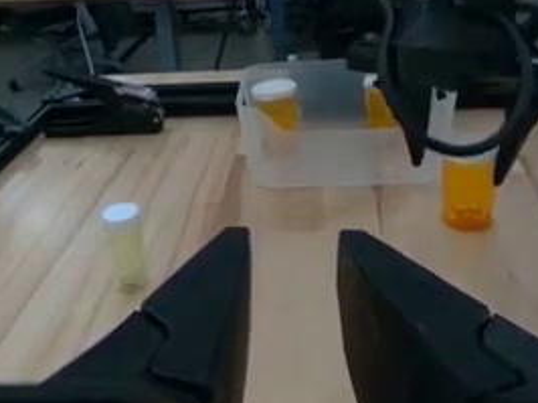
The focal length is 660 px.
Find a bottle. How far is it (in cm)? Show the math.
Position in the image: (466, 195)
Edges: (441, 194), (494, 194)
Size in the image = 494 - 441 = 53 px
Physical size ~ 3.9 cm
Depth = focal length * physical size / size in the image = 660 * 3.9 / 53 = 48.6 cm
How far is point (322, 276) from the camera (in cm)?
47.3
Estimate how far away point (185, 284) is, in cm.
8.3
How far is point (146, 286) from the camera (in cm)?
47.7
